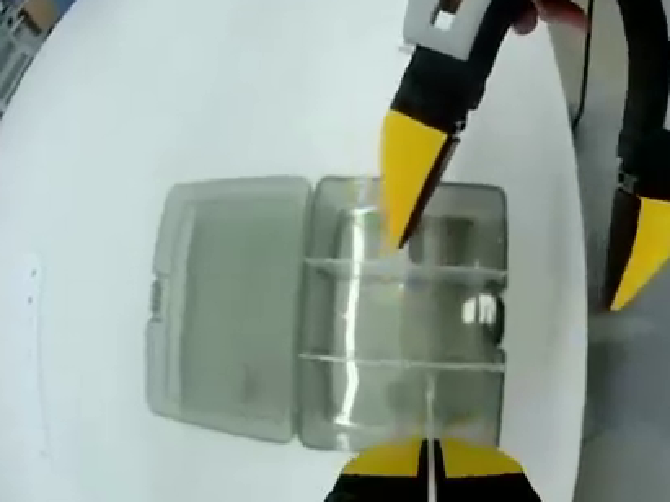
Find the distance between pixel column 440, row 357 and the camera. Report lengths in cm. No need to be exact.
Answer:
Around 22 centimetres.
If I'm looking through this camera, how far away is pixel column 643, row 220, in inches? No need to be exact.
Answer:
Around 3 inches.
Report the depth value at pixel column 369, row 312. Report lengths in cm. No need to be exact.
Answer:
Around 23 centimetres.
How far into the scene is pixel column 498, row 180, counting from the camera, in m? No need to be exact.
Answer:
Around 0.24 metres.
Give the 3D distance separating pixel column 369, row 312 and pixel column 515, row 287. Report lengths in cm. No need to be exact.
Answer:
Around 11 centimetres.
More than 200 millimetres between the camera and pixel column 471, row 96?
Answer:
Nope.
